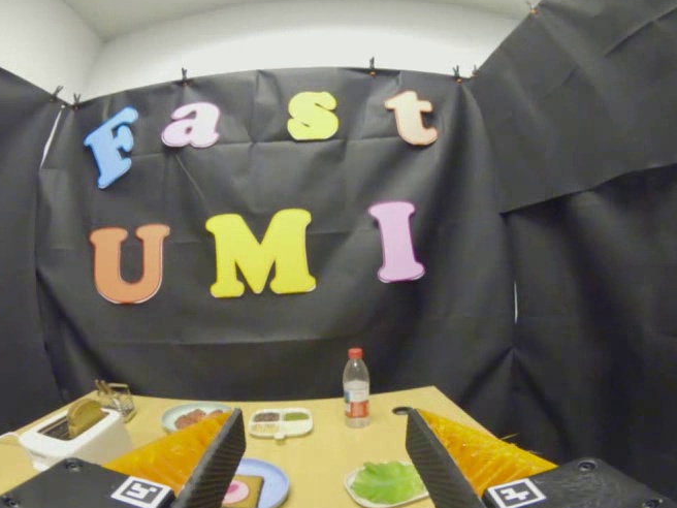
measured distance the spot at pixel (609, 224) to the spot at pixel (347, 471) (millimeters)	927
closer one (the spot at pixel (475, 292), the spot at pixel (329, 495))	spot at pixel (329, 495)
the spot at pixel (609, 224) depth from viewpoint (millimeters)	660
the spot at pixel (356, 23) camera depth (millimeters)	1280
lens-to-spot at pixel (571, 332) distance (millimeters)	803
